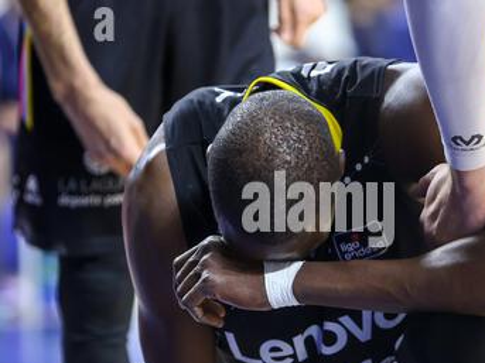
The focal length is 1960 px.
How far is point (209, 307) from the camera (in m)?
2.80
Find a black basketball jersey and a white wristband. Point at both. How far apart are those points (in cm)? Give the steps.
Black basketball jersey: at (300, 335), depth: about 289.8 cm
White wristband: at (280, 283), depth: about 271.4 cm
Gap across the image: about 8.7 cm
Depth gap = 289.8 - 271.4 = 18.4 cm
Total distance = sqrt(gap across the image^2 + depth gap^2) = sqrt(8.7^2 + 18.4^2) = 20.4 cm
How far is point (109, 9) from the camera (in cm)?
307.5
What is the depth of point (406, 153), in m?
2.80
